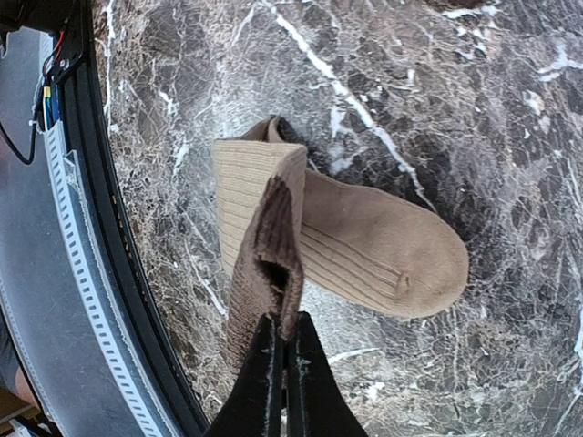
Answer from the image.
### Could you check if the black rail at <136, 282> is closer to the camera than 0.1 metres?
No

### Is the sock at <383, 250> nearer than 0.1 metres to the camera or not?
No

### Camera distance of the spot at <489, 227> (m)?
Approximately 0.160 metres

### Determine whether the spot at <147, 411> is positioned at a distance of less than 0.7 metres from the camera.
Yes

